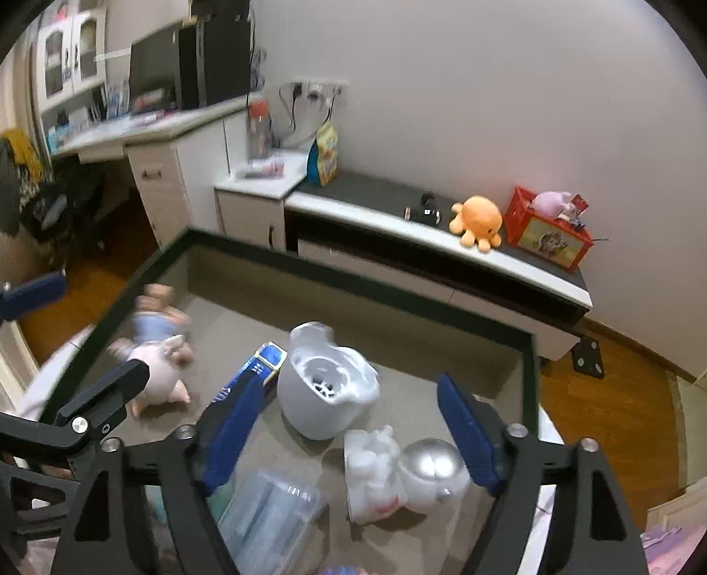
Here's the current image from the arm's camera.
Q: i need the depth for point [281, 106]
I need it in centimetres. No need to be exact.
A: 99 cm.
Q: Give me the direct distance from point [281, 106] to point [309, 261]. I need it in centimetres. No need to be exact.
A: 113 cm.
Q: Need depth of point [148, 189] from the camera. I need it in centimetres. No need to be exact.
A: 81 cm.
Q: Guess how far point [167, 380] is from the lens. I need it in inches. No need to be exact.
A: 6 in.
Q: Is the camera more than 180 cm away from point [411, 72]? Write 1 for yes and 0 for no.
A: 0
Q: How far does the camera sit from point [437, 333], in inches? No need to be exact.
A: 8 in.
